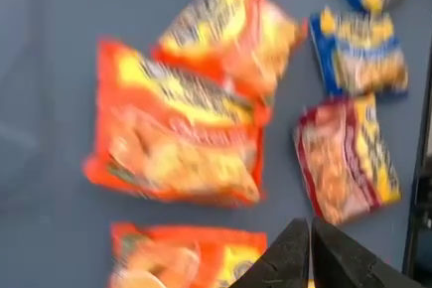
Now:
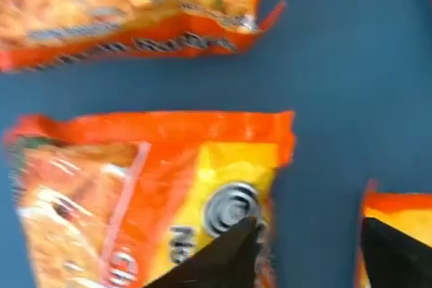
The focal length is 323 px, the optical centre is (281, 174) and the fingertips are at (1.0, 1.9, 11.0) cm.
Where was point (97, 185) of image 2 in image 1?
[180, 259]
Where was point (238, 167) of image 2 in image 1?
[243, 254]
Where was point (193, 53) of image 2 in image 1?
[221, 205]
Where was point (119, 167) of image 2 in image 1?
[191, 251]
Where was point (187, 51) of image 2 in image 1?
[220, 204]
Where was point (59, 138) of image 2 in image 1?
[151, 236]
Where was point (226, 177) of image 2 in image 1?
[239, 258]
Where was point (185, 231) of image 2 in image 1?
[224, 281]
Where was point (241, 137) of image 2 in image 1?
[242, 242]
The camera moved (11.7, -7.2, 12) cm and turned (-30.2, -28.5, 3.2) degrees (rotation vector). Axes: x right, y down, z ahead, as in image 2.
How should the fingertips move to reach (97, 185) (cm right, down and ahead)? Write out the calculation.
In image 1: (180, 259)
Lens distortion: small
Without the rotation = (180, 259) rotated by (30.2, 28.5, -3.2) degrees = (348, 82)
Parallax in x = 348 - 97 = 251 px
Pixels from centre = 348 - 281 = 67 px
Depth = (focal length * move right - pixels from centre * move ahead) / parallax = (323 * 11.7 - 67 * 12) / 251 = (3779.1 - 804) / 251 = 2975.1 / 251 = 11.9 cm
Right of the camera = (x - centre x) * depth / focal length = (97 - 281) * 11.9 / 323 = -6.8 cm
Down from the camera = (y - centre y) * depth / focal length = (185 - 174) * 11.9 / 323 = 0.4 cm
Offset = (right, down, depth) - fingertips = (-6.8, 0.4, 11.9) - (1.0, 1.9, 11.0) = (-7.8, -1.5, 0.9) cm
Would closing now pinch that exact spot? no
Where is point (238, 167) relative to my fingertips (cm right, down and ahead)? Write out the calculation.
In image 1: (243, 254)
Lens distortion: small
Without the rotation = (243, 254) rotated by (30.2, 28.5, -3.2) degrees = (415, 72)
Parallax in x = 415 - 238 = 177 px
Pixels from centre = 415 - 281 = 134 px
Depth = (focal length * move right - pixels from centre * move ahead) / parallax = (323 * 11.7 - 134 * 12) / 177 = (3779.1 - 1608) / 177 = 2171.1 / 177 = 12.3 cm
Right of the camera = (x - centre x) * depth / focal length = (238 - 281) * 12.3 / 323 = -1.6 cm
Down from the camera = (y - centre y) * depth / focal length = (167 - 174) * 12.3 / 323 = -0.3 cm
Offset = (right, down, depth) - fingertips = (-1.6, -0.3, 12.3) - (1.0, 1.9, 11.0) = (-2.6, -2.2, 1.3) cm
Would closing now pinch that exact spot? no
